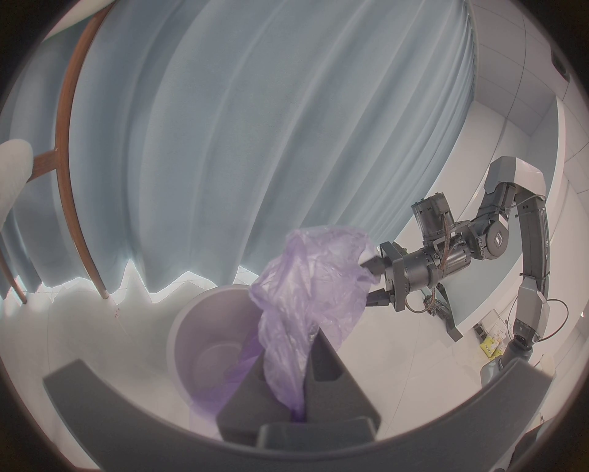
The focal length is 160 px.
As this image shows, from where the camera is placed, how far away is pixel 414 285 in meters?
0.200

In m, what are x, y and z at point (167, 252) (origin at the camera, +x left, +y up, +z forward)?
(0.310, -0.038, 0.323)

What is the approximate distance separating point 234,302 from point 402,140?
0.870m

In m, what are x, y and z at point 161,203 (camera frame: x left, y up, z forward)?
(0.251, 0.063, 0.243)

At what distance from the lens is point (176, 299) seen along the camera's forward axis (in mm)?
397

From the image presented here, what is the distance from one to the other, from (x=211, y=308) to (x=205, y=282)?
0.713 feet

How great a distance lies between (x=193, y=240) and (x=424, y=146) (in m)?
1.300

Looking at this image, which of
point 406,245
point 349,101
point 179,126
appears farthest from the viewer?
point 406,245

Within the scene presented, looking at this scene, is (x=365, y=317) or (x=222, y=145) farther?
(x=365, y=317)

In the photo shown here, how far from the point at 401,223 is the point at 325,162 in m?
1.735

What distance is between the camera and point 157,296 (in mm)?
361

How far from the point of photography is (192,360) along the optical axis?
0.801 ft

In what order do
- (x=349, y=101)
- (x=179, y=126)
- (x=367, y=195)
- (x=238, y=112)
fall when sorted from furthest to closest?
(x=367, y=195), (x=349, y=101), (x=238, y=112), (x=179, y=126)

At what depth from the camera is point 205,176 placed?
27.9 centimetres

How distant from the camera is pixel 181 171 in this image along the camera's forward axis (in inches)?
9.48

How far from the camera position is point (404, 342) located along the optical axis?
2.166 feet

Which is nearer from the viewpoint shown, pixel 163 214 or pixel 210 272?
pixel 163 214

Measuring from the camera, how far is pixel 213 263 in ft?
1.263

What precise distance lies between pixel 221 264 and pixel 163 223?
6.87 inches

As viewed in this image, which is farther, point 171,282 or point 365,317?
point 365,317

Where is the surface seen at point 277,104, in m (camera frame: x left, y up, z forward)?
(0.029, 0.229, 0.225)

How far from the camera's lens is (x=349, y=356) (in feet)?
1.676

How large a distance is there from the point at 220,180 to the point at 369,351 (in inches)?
32.38
